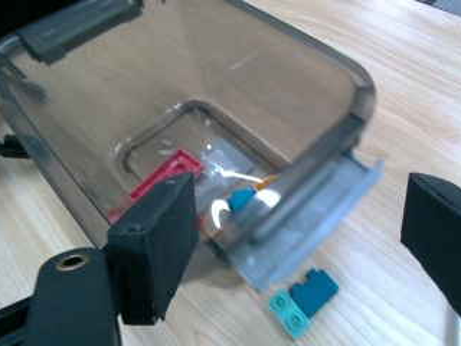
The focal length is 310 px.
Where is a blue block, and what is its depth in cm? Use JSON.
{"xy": [311, 293], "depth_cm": 22.3}
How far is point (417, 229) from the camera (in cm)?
9.2
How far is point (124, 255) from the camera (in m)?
0.067
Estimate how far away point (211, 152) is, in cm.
31.3
